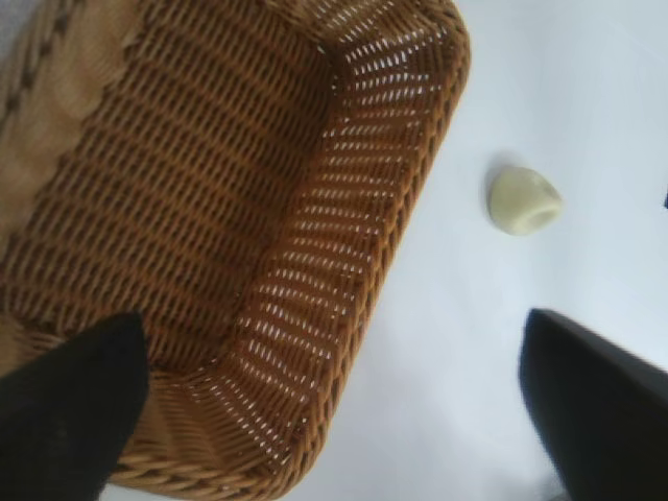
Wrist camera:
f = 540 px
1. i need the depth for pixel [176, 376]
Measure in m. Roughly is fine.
Roughly 0.30 m
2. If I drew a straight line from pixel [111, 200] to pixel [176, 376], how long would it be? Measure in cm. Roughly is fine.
Roughly 10 cm
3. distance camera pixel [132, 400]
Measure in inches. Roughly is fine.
Roughly 5 in
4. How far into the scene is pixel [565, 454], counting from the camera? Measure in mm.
Roughly 106 mm
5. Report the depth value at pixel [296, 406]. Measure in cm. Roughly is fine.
Roughly 27 cm
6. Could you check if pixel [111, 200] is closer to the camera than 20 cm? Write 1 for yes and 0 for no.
0
